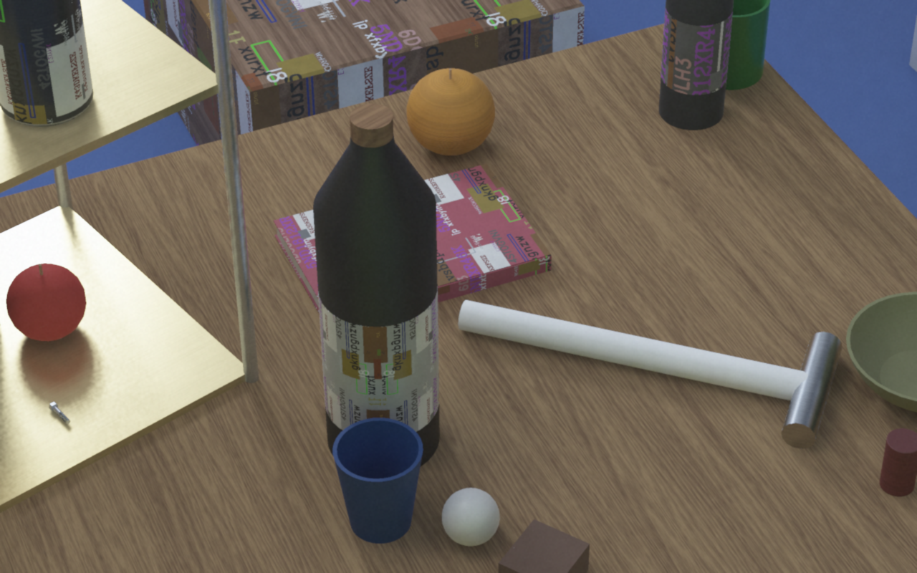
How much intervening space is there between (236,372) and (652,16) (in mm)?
2108

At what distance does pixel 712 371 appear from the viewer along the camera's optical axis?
1767mm

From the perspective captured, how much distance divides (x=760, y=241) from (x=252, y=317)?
1.510ft

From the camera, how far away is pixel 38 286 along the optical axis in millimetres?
1778

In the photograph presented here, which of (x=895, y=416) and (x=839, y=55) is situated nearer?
(x=895, y=416)

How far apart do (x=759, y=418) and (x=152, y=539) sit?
0.482m

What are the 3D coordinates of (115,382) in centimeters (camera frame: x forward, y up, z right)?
(177.7, -7.7, -27.4)

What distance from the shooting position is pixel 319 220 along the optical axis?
5.161ft

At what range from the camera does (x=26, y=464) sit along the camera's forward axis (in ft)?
5.607

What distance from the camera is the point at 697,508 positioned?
5.515 feet

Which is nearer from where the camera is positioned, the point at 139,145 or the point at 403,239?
the point at 403,239

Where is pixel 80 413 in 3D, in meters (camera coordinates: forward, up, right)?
(1.751, -0.100, -0.297)

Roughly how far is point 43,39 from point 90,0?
0.584ft

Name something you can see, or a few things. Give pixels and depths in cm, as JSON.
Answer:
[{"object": "ball", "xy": [471, 516], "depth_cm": 162.5}, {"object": "cylinder", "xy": [899, 463], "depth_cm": 166.5}]

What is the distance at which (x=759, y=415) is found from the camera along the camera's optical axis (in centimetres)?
175.6

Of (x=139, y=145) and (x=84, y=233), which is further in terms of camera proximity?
(x=139, y=145)

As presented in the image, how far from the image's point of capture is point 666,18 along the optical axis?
1.986m

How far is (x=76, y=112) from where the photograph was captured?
156.1cm
